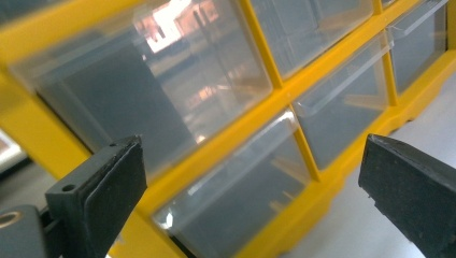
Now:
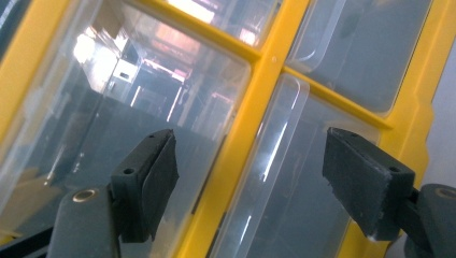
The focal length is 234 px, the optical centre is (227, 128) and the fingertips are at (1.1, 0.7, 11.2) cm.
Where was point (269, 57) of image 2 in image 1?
[286, 92]
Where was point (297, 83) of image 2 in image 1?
[290, 122]
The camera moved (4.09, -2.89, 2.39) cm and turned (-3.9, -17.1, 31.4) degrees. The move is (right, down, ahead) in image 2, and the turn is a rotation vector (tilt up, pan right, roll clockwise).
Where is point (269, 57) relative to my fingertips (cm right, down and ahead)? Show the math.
Match in image 1: (286, 92)
Lens distortion: small
Corrected for the turn = (286, 92) rotated by (3.9, 17.1, -31.4) degrees = (329, 22)
Disparity in x = 329 - 269 = 60 px
Pixels from centre = 329 - 227 = 102 px
Depth = (focal length * move right - pixels from centre * move ahead) / disparity = (234 * 4.09 - 102 * 2.39) / 60 = (957.06 - 243.78) / 60 = 713.28 / 60 = 11.9 cm
Right of the camera = (x - centre x) * depth / focal length = (269 - 227) * 11.9 / 234 = 2.1 cm
Down from the camera = (y - centre y) * depth / focal length = (57 - 128) * 11.9 / 234 = -3.6 cm
From the fingertips = (right, down, depth) - fingertips = (2.1, -3.6, 11.9) - (1.1, 0.7, 11.2) = (1.0, -4.3, 0.7) cm
Is that point where the fingertips would close? no
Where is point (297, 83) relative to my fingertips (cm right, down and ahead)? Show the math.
Match in image 1: (290, 122)
Lens distortion: small
Corrected for the turn = (290, 122) rotated by (3.9, 17.1, -31.4) degrees = (352, 48)
Disparity in x = 352 - 297 = 55 px
Pixels from centre = 352 - 227 = 125 px
Depth = (focal length * move right - pixels from centre * move ahead) / disparity = (234 * 4.09 - 125 * 2.39) / 55 = (957.06 - 298.75) / 55 = 658.31 / 55 = 12.0 cm
Right of the camera = (x - centre x) * depth / focal length = (297 - 227) * 12.0 / 234 = 3.6 cm
Down from the camera = (y - centre y) * depth / focal length = (83 - 128) * 12.0 / 234 = -2.3 cm
From the fingertips = (right, down, depth) - fingertips = (3.6, -2.3, 12.0) - (1.1, 0.7, 11.2) = (2.5, -3.0, 0.8) cm
Is that point where the fingertips would close? no
